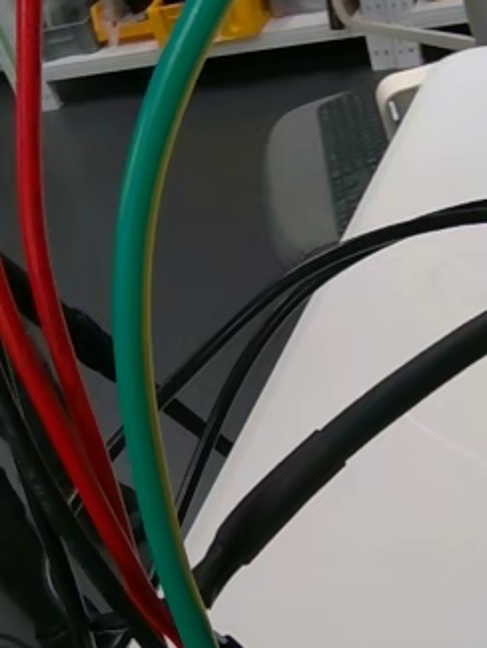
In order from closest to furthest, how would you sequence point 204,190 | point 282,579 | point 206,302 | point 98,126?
point 282,579 → point 206,302 → point 204,190 → point 98,126

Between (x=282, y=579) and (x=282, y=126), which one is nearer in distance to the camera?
(x=282, y=579)

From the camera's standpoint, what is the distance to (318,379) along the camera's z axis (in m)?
0.497

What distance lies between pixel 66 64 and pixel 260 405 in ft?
9.437

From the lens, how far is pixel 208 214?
7.325ft

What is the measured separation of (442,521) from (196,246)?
1772 mm

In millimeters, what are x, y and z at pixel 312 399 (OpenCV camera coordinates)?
(43, 48, 485)

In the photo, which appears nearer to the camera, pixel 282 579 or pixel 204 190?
pixel 282 579

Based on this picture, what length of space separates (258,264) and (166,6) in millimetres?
1257

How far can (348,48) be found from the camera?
2.890 m

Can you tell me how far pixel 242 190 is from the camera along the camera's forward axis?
229.0 cm

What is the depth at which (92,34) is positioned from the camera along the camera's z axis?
312.3 cm

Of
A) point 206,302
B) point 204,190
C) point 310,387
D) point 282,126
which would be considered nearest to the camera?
point 310,387

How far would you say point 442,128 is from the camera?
711mm

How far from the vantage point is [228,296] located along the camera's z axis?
1.890 m

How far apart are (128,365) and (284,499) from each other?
0.108ft

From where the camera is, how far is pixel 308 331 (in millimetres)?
538

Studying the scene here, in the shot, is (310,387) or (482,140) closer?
(310,387)

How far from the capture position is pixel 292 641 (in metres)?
0.357

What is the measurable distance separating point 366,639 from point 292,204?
0.928 m

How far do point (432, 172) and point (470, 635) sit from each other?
0.421m

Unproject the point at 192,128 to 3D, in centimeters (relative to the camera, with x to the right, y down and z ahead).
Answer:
(-17.2, -66.2, 275.2)

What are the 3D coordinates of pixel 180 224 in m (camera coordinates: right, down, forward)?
(-0.175, -0.276, 2.245)
